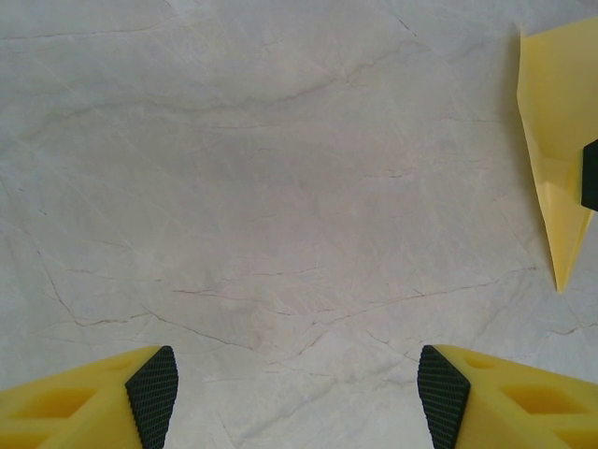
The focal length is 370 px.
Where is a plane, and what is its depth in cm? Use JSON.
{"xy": [556, 140], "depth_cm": 26.6}
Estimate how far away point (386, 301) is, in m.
0.231
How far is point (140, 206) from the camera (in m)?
0.202
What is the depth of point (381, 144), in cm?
24.6
